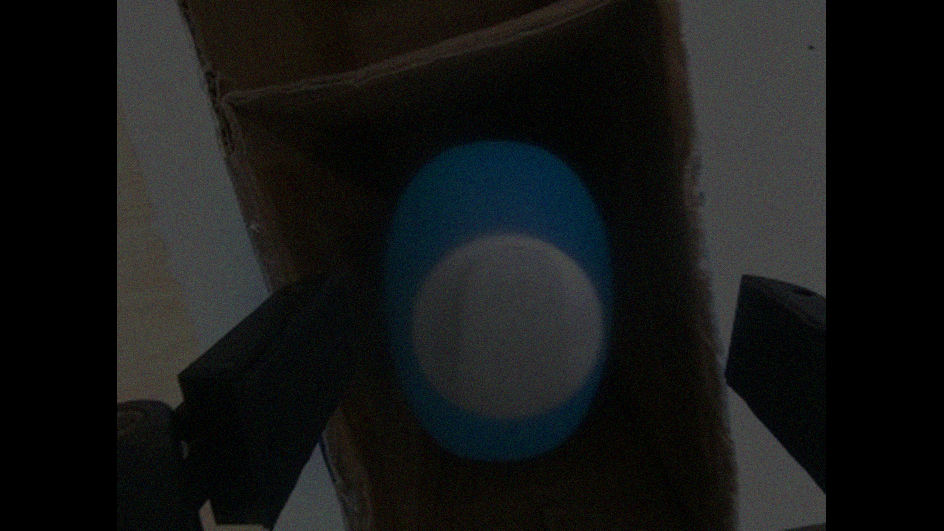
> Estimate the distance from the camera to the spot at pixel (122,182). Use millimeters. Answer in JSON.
{"result_mm": 303}
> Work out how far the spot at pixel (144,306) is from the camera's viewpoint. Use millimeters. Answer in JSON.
{"result_mm": 315}
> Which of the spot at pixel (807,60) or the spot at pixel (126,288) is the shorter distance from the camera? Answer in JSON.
{"result": "spot at pixel (807,60)"}
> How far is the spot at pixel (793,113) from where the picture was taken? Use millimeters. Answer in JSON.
{"result_mm": 257}
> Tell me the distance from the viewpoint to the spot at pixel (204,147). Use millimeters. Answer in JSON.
{"result_mm": 291}
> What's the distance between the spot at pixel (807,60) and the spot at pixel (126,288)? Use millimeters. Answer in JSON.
{"result_mm": 426}
